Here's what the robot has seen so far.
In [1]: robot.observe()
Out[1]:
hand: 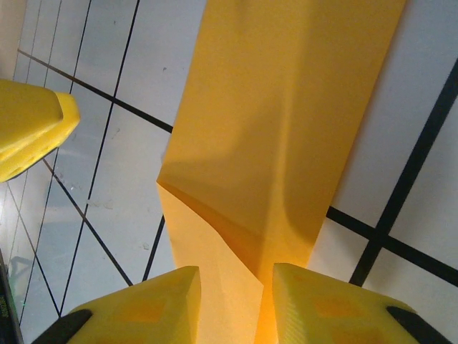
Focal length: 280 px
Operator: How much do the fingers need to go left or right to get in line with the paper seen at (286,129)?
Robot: Right by 20 mm.
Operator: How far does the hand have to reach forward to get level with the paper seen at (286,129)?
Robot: 37 mm.
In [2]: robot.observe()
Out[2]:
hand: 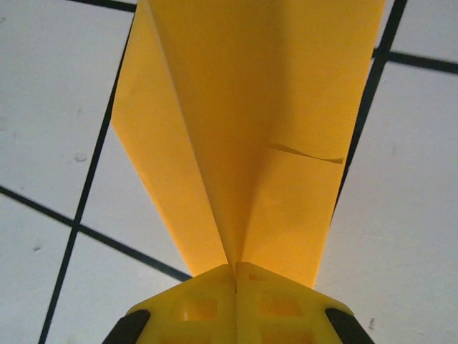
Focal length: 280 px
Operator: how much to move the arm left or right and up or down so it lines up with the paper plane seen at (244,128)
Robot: Right by 4 mm; up by 41 mm.
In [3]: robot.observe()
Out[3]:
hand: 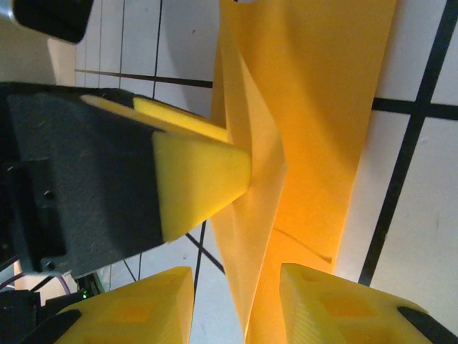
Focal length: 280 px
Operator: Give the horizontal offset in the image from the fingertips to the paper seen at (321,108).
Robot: Right by 33 mm.
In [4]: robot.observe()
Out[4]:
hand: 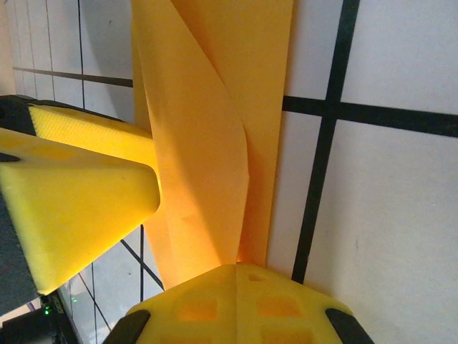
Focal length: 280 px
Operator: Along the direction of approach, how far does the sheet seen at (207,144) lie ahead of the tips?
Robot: 24 mm.
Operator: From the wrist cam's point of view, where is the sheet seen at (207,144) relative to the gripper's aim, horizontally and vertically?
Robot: Left by 9 mm; up by 38 mm.
